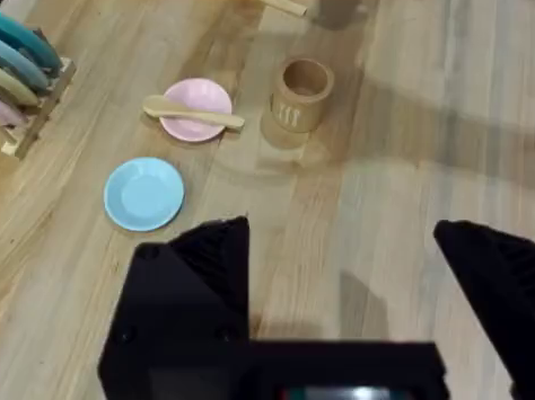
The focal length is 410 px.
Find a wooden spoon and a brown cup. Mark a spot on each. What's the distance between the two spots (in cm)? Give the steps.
Wooden spoon: pixel (159, 107), depth ~ 43.8 cm
Brown cup: pixel (305, 77), depth ~ 42.8 cm
Offset in the image plane ~ 15.6 cm
Depth offset = 43.8 - 42.8 = 1.0 cm
Distance = sqrt(offset in the image plane**2 + depth offset**2) = sqrt(15.6**2 + 1.0**2) = 15.6 cm
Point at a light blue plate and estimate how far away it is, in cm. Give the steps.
Position in the image: (145, 185)
Edge pixels: (104, 194), (183, 194)
Span in the image = 183 - 104 = 79 px
Actual span ~ 7.8 cm
Distance from the camera = focal length * actual span / span in the image = 410 * 7.8 / 79 = 40.5 cm
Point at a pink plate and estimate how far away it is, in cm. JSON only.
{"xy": [200, 94], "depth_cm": 45.6}
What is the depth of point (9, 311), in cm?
37.6
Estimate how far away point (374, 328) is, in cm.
37.7
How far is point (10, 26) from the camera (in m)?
0.372
